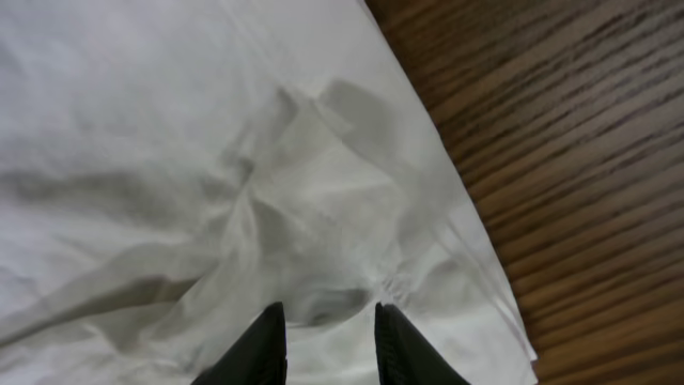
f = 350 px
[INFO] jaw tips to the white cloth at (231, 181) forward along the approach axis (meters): 0.018
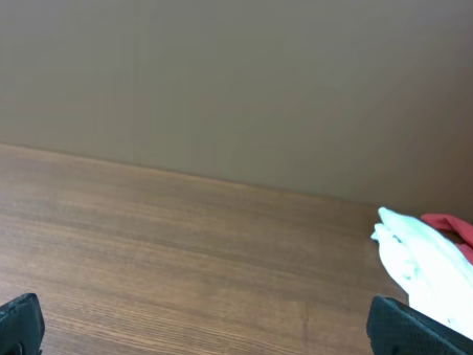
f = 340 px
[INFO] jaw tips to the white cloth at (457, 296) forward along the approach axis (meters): 0.212
